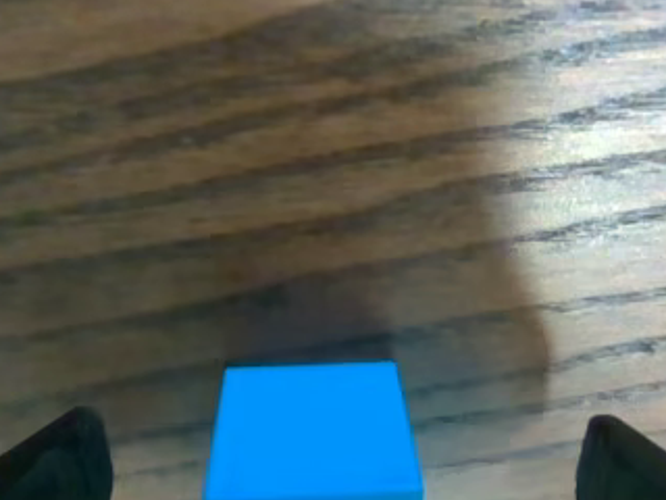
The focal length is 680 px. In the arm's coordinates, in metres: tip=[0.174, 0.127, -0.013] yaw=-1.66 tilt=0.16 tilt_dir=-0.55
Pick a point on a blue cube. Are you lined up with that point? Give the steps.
Blue cube: at (311, 469)
Going straight down, the gripper lands at: (342, 450)
Gap right in the picture ≈ -0.005 m
Gap up in the picture ≈ 0.013 m (measured in the arm's xy plane; from this camera angle, the point appears below the landing spot)
Picture right, in the arm's axes = (cos(yaw), sin(yaw)) = (cos(-1.66), sin(-1.66)) = (-0.089, -0.996)
Picture up, in the arm's axes = (-sin(yaw), cos(yaw)) = (0.996, -0.089)
Move = gap right × picture right + gap up × picture up = -0.005 × (-0.089, -0.996) + 0.013 × (0.996, -0.089) = (0.013, 0.004) m
Goal = tip + move = (0.174, 0.127) + (0.013, 0.004) = (0.187, 0.131) m
Length of the move = √(0.013² + 0.004²) = 0.014 m
Lined up (within 0.02 m)? 0.014 < 0.02, so yes
